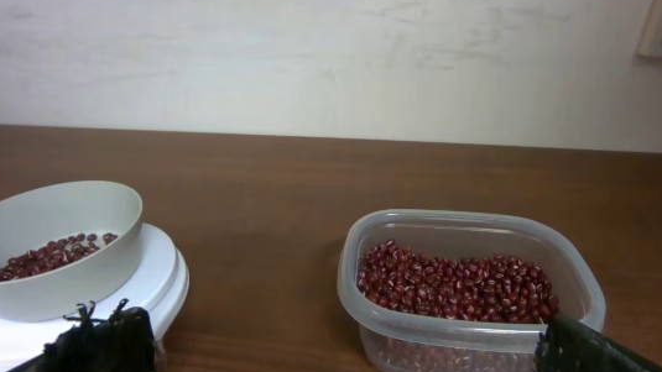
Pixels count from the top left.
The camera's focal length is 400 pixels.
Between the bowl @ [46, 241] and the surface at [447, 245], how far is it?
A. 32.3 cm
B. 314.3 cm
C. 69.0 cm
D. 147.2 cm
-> A
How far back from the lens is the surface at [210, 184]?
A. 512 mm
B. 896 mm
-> A
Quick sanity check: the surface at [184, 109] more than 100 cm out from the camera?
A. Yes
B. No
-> B
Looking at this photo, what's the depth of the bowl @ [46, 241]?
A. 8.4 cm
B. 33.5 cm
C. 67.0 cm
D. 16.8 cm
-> B
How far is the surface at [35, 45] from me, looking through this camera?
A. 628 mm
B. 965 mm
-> A
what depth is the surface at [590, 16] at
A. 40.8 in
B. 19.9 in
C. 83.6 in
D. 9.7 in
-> B
